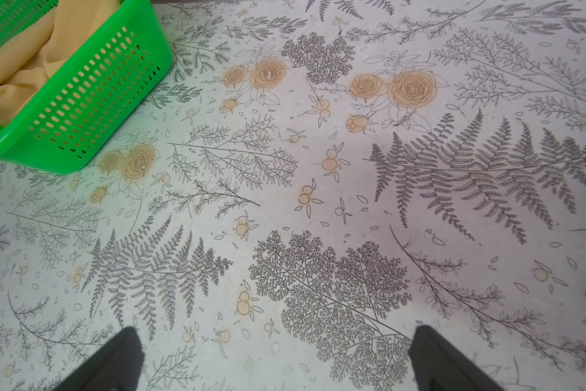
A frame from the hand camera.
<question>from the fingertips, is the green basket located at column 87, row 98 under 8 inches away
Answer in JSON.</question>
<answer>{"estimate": false}</answer>
